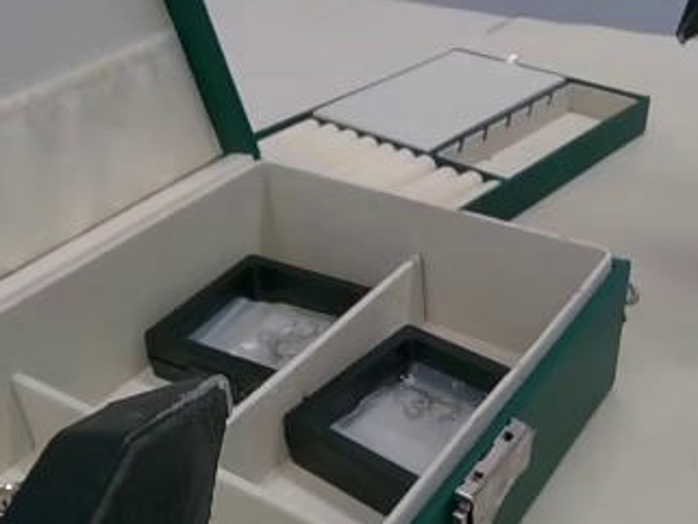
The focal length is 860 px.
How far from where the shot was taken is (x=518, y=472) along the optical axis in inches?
9.01

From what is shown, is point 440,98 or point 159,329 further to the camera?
point 440,98

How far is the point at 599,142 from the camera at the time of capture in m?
0.495

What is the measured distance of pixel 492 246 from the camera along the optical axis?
316mm

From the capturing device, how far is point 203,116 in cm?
37.4

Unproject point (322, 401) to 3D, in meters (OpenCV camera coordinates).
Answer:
(-0.009, 0.047, 0.289)

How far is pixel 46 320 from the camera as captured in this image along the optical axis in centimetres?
29.6

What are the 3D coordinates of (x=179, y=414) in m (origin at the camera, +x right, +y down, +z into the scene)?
(-0.016, 0.015, 0.085)

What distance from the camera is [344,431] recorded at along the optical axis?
28.8 centimetres

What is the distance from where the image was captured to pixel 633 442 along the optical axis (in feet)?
0.983

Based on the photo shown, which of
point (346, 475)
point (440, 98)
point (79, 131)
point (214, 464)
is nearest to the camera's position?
point (214, 464)

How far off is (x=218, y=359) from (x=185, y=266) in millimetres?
47

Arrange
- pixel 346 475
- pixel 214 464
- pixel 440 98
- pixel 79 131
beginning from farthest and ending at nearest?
1. pixel 440 98
2. pixel 79 131
3. pixel 346 475
4. pixel 214 464

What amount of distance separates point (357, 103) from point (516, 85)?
105 millimetres

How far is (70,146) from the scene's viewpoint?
0.327 metres

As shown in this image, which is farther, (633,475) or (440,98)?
(440,98)

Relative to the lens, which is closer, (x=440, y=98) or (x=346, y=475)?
(x=346, y=475)

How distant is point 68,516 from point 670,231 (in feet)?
1.340

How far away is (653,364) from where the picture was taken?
33.6cm

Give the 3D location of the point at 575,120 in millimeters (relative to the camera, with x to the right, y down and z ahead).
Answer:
(148, -92, 553)

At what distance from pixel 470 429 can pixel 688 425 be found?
126mm

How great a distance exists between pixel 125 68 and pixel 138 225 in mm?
65

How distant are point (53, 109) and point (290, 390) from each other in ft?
0.441
